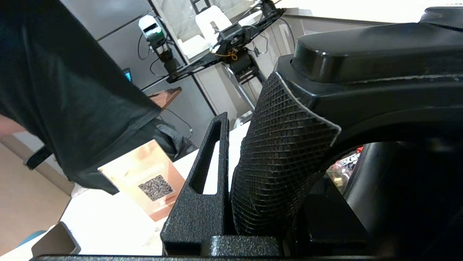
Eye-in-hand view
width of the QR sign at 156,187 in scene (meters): 0.04
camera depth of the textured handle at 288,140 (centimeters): 5
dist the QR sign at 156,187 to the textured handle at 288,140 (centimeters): 40
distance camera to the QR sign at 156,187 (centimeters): 41
